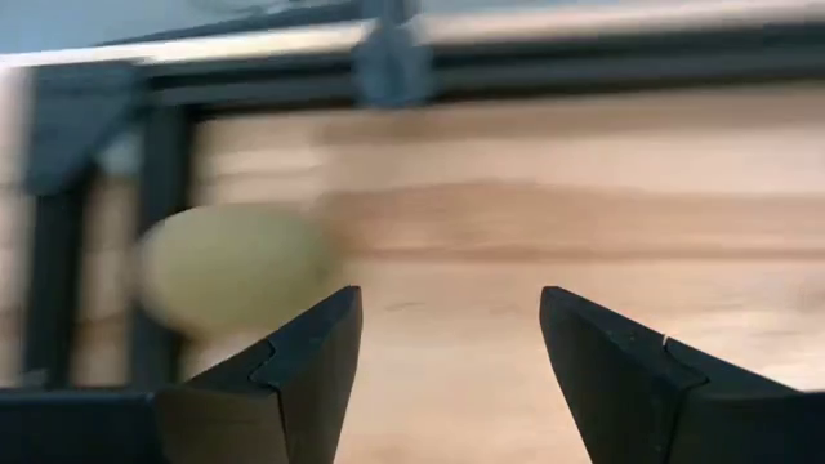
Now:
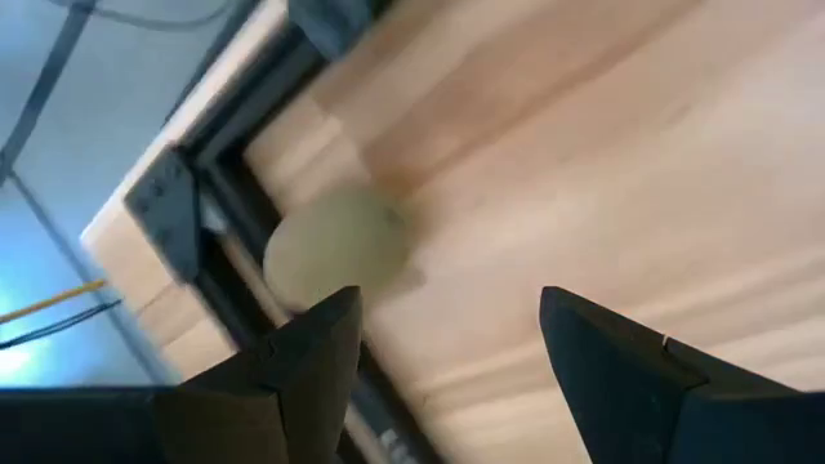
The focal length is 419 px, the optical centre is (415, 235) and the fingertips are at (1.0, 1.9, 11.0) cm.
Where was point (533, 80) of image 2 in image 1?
[515, 233]
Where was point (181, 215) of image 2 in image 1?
[81, 127]
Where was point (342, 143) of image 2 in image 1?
[310, 177]
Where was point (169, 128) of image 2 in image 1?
[148, 47]
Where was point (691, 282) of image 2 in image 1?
out of view
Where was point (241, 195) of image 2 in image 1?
[172, 154]
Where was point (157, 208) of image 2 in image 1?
[62, 102]
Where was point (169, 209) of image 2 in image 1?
[74, 112]
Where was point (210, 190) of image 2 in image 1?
[144, 128]
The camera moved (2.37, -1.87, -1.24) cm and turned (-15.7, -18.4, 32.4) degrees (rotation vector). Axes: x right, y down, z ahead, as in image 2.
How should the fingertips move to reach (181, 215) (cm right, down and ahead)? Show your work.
In image 1: (81, 127)
Lens distortion: small
Without the rotation = (81, 127) rotated by (15.7, 18.4, -32.4) degrees = (214, 175)
Parallax in y = 175 - 215 = -40 px
Pixels from centre = 175 - 235 = -60 px
Depth = (focal length × move down - pixels from centre × move ahead) / parallax = (419 × (-1.87) - (-60) × (-1.24)) / (-40) = (-783.53 - 74.4) / (-40) = -857.93 / (-40) = 21.4 cm
Right of the camera ≈ -12.1 cm
Down from the camera ≈ -1.0 cm
Offset = (right, down, depth) - fingertips = (-12.1, -1.0, 21.4) - (1.0, 1.9, 11.0) = (-13.1, -2.9, 10.4) cm
Would the fingertips close on that exact spot? no
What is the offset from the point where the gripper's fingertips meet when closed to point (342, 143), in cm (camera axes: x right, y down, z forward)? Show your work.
In image 1: (310, 177)
Lens distortion: small
Without the rotation = (310, 177) rotated by (15.7, 18.4, -32.4) degrees = (391, 94)
Parallax in x = 391 - 342 = 49 px
Pixels from centre = 391 - 415 = -24 px
Depth = (focal length × move right - pixels from centre × move ahead) / parallax = (419 × 2.37 - (-24) × (-1.24)) / 49 = (993.03 - 29.76) / 49 = 963.27 / 49 = 19.7 cm
Right of the camera = (x - centre x) × depth / focal length = (342 - 415) × 19.7 / 419 = -3.4 cm
Down from the camera = (y - centre y) × depth / focal length = (143 - 235) × 19.7 / 419 = -4.3 cm
Offset = (right, down, depth) - fingertips = (-3.4, -4.3, 19.7) - (1.0, 1.9, 11.0) = (-4.4, -6.2, 8.7) cm
Would the fingertips close on that exact spot? no
